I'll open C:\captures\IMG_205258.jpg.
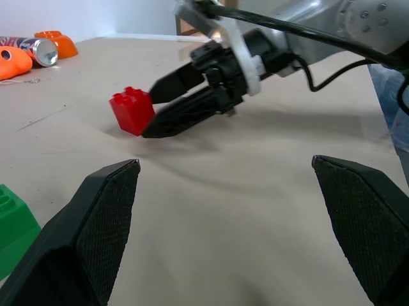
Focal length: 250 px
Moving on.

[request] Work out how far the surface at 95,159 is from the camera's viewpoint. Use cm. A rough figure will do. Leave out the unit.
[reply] 23
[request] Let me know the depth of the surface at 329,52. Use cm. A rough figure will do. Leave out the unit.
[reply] 22
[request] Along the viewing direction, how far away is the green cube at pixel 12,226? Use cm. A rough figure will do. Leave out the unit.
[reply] 14
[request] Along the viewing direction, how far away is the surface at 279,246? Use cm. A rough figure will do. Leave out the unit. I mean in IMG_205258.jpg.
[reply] 15
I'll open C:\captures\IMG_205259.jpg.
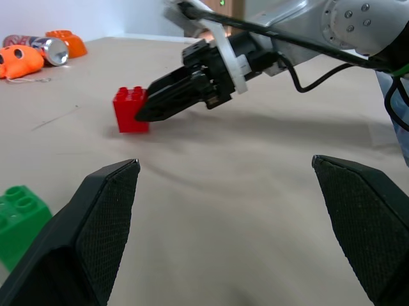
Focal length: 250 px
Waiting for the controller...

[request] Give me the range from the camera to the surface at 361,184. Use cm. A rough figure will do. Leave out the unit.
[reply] 7
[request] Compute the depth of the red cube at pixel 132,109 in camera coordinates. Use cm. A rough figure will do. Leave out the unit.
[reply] 26
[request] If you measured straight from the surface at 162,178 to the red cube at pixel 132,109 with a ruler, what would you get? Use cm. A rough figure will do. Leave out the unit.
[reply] 9
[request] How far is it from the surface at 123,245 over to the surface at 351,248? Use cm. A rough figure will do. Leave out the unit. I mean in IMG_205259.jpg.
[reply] 7
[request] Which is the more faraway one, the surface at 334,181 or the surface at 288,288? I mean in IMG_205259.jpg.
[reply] surface at 288,288
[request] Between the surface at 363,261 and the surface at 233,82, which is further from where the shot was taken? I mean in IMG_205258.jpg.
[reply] surface at 233,82
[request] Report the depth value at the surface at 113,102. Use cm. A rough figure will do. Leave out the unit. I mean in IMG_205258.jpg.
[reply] 25
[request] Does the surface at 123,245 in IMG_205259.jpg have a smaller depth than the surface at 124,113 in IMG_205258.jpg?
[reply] Yes.
